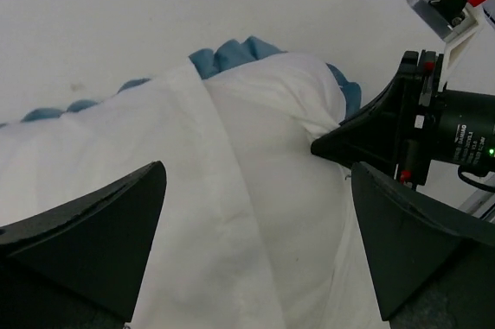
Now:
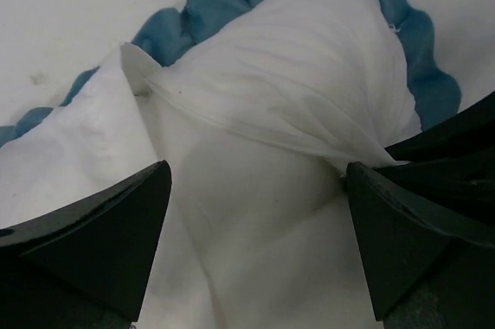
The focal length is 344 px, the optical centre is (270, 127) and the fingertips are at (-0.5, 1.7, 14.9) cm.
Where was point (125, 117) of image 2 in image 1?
[195, 87]
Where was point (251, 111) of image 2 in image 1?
[267, 93]
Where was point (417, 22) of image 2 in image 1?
[352, 87]
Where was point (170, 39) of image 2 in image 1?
[207, 65]
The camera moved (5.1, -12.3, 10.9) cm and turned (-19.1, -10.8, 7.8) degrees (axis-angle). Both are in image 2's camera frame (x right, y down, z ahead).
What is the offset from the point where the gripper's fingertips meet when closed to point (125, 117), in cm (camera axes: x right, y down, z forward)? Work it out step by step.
Match in image 1: (195, 87)
Lens distortion: small
Without the rotation = (195, 87) rotated by (19.1, 10.8, -7.8) degrees = (244, -29)
Parallax in y = -29 - 117 = -146 px
Pixels from centre = -29 - 127 = -156 px
Depth = (focal length · move down - pixels from centre · move ahead) / parallax = (344 · (-12.3) - (-156) · 10.9) / (-146) = (-4231.2 - (-1700.4)) / (-146) = -2530.8 / (-146) = 17.3 cm
Right of the camera = (x - centre x) · depth / focal length = (125 - 270) · 17.3 / 344 = -7.3 cm
Down from the camera = (y - centre y) · depth / focal length = (117 - 127) · 17.3 / 344 = -0.5 cm
Offset = (right, down, depth) - fingertips = (-7.3, -0.5, 17.3) - (-0.5, 1.7, 14.9) = (-6.8, -2.2, 2.4) cm
Is that point where the fingertips would close? no
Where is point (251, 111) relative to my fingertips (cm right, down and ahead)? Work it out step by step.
Match in image 1: (267, 93)
Lens distortion: small
Without the rotation = (267, 93) rotated by (19.1, 10.8, -7.8) degrees = (322, -37)
Parallax in y = -37 - 111 = -148 px
Pixels from centre = -37 - 127 = -164 px
Depth = (focal length · move down - pixels from centre · move ahead) / parallax = (344 · (-12.3) - (-164) · 10.9) / (-148) = (-4231.2 - (-1787.6)) / (-148) = -2443.6 / (-148) = 16.5 cm
Right of the camera = (x - centre x) · depth / focal length = (251 - 270) · 16.5 / 344 = -0.9 cm
Down from the camera = (y - centre y) · depth / focal length = (111 - 127) · 16.5 / 344 = -0.8 cm
Offset = (right, down, depth) - fingertips = (-0.9, -0.8, 16.5) - (-0.5, 1.7, 14.9) = (-0.4, -2.5, 1.6) cm
Is that point where the fingertips would close? no
